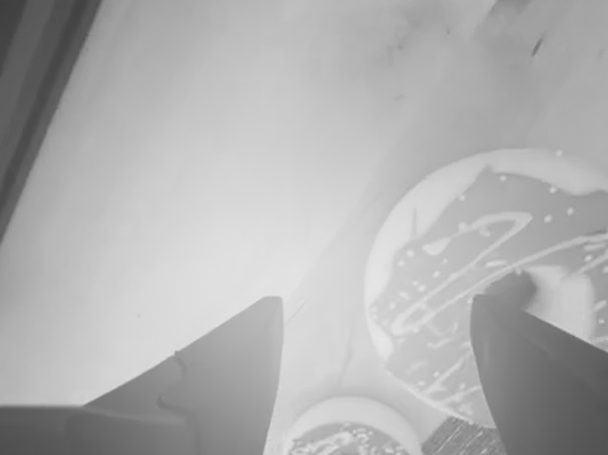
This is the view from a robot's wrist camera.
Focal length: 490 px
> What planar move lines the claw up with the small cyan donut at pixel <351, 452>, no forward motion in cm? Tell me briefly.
0.5 centimetres left and 6.6 centimetres down, then it's aligned.
